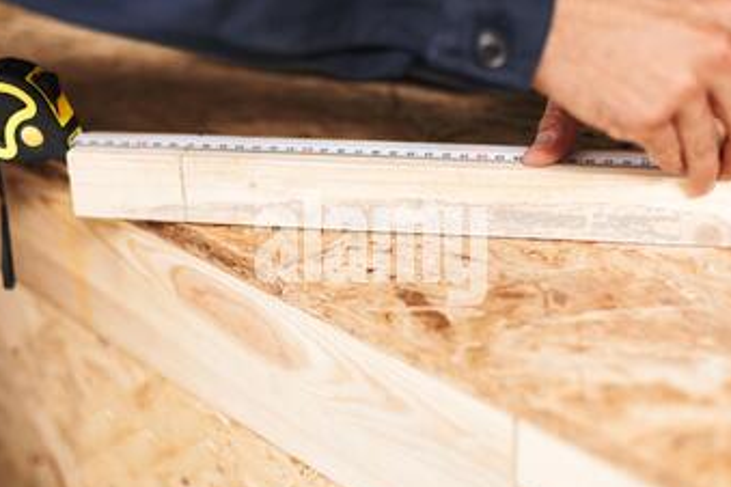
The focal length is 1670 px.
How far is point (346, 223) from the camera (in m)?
0.97
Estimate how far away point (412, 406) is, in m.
0.88
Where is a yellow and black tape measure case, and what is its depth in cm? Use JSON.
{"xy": [16, 128], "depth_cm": 99.7}
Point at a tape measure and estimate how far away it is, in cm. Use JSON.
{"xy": [52, 130], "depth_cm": 100.1}
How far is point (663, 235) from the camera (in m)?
0.94
